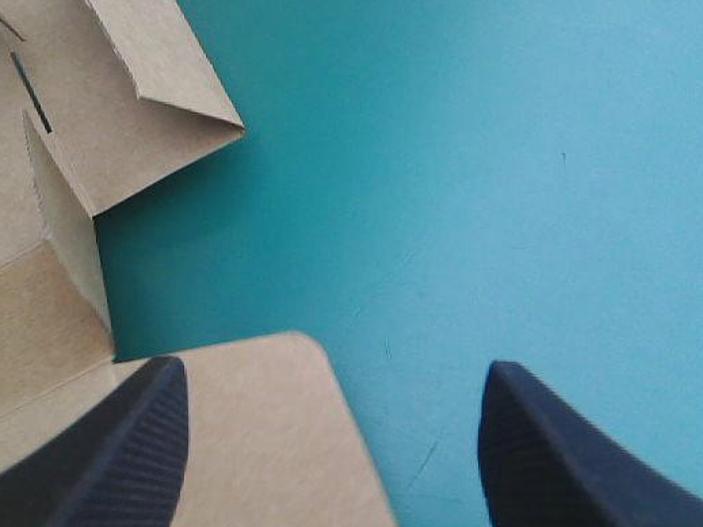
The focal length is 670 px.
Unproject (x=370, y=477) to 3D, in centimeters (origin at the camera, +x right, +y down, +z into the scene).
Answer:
(0.9, 10.6, 34.1)

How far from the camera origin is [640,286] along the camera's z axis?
0.367m

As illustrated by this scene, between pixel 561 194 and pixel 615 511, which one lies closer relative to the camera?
pixel 615 511

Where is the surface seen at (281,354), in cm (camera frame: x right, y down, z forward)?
(-3.8, 4.9, 36.4)

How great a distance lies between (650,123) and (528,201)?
8.8 centimetres

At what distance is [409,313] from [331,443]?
8.1cm

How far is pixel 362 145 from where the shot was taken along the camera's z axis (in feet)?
1.370

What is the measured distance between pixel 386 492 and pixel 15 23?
0.393m

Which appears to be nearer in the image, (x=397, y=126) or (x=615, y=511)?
(x=615, y=511)

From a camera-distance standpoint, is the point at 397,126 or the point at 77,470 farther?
the point at 397,126

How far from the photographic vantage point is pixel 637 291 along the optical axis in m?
0.366

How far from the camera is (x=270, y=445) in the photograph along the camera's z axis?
0.345 m

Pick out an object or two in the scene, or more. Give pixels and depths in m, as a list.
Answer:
- bench [504, 141]: 0.409 m

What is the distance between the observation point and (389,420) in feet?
1.155

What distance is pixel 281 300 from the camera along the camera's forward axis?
0.382m

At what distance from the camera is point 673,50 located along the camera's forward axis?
0.421 m

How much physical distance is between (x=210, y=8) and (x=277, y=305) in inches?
9.28

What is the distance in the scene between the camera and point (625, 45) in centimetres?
42.6
